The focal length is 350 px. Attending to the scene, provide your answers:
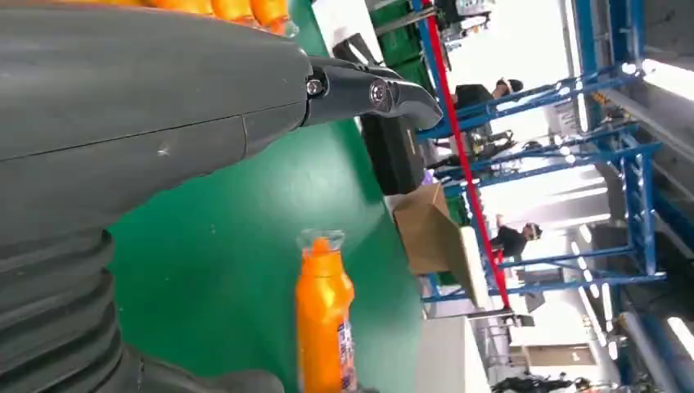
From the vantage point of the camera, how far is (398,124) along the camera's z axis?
2.948 feet

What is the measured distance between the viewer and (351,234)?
0.73 metres
